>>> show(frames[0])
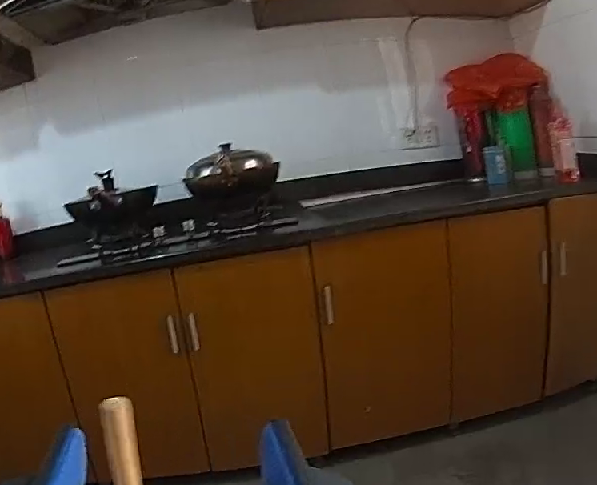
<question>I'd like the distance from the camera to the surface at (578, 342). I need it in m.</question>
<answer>1.54 m.</answer>
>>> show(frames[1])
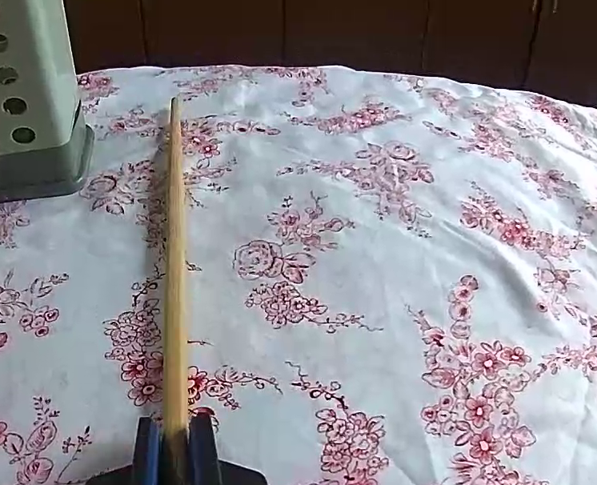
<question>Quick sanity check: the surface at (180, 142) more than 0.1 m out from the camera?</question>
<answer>Yes.</answer>
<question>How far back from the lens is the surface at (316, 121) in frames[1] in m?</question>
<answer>0.26 m.</answer>
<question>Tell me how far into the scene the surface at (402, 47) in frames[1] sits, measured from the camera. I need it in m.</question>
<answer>1.36 m.</answer>
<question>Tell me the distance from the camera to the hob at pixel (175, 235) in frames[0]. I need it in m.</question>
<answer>1.45 m.</answer>
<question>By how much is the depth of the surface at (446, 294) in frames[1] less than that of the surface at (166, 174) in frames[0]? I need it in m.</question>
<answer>1.63 m.</answer>
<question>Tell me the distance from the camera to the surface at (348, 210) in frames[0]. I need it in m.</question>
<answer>1.54 m.</answer>
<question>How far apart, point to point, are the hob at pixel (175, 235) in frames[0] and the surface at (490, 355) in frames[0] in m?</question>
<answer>1.06 m.</answer>
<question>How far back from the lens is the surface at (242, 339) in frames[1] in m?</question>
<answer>0.15 m.</answer>
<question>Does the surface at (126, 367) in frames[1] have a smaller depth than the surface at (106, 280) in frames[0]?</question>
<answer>Yes.</answer>
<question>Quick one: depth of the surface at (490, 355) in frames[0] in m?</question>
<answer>1.49 m.</answer>
